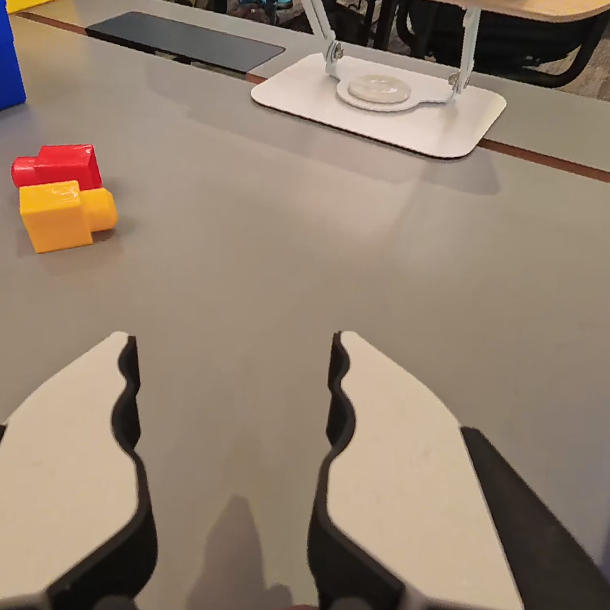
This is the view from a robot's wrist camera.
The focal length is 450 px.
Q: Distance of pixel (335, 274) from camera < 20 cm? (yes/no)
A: no
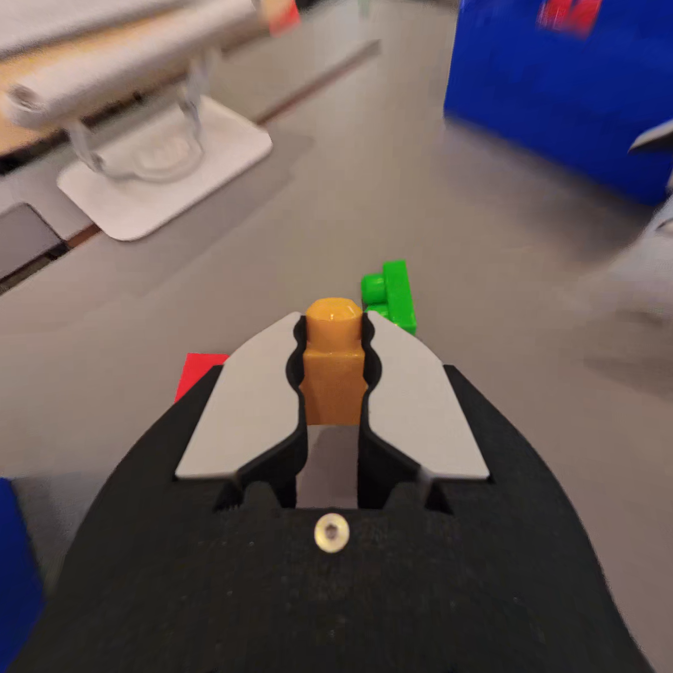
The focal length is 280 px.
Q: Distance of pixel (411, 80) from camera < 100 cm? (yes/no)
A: yes
